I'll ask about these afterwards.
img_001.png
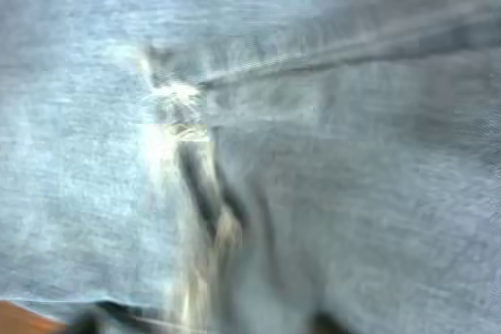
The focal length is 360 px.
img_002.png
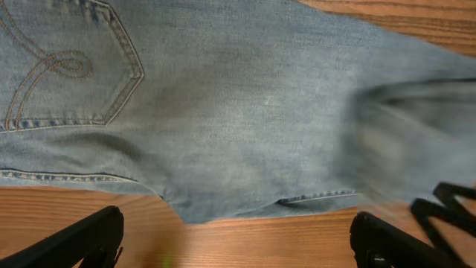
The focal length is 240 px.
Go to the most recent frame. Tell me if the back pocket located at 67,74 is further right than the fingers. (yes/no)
no
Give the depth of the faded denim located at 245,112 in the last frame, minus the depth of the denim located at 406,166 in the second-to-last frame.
0.12 metres
